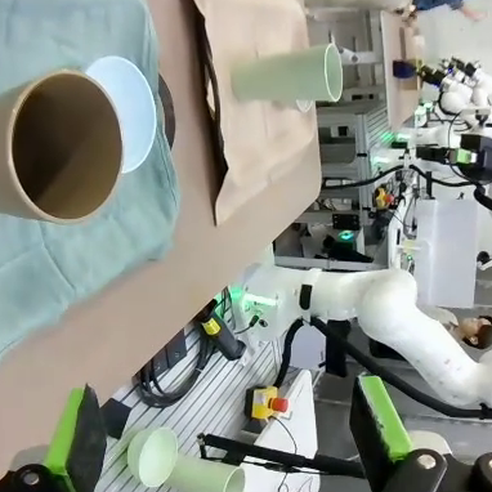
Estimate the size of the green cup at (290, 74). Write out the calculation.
Real size ≈ 17.5 cm
Edges: (231, 78), (342, 72)
Size in pixels = √((342 − 231)² + (78 − 72)²) = 111 px
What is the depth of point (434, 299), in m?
2.520
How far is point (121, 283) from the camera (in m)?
0.525
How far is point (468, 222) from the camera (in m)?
2.567
